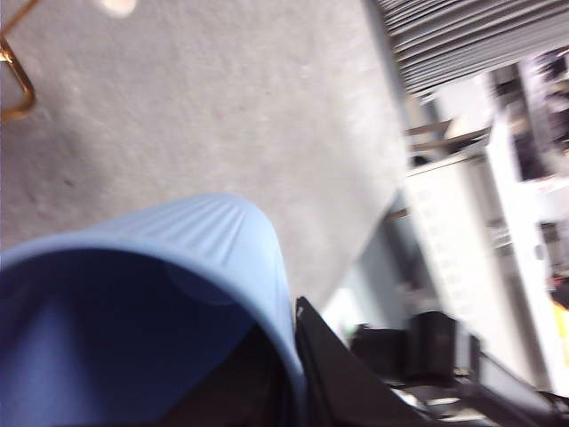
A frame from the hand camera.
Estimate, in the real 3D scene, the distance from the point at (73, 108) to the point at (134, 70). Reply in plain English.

Straight line: 6.4 centimetres.

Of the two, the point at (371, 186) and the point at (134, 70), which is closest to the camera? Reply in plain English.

The point at (134, 70), by the look of it.

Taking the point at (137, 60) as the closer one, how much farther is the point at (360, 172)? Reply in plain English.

The point at (360, 172) is 29.3 centimetres farther back.

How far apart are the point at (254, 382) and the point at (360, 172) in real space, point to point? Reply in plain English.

roughly 55.5 centimetres

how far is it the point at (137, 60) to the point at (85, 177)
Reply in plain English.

10.9 centimetres or so.

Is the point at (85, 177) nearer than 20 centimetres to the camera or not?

no

